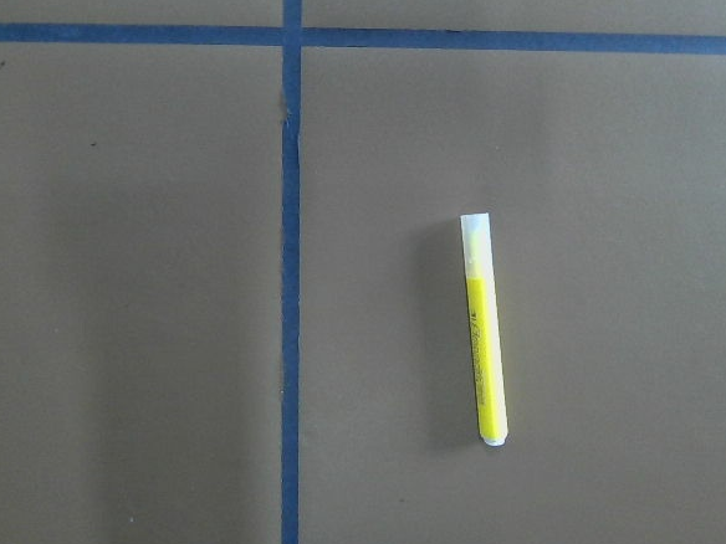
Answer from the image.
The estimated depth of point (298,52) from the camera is 31.8 centimetres.
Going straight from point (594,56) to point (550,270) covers 12.3 centimetres.
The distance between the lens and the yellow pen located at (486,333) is 32.5 centimetres.
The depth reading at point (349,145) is 32.3 centimetres.
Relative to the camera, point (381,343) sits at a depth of 33.4 centimetres.
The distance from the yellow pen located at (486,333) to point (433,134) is 11.6 centimetres.
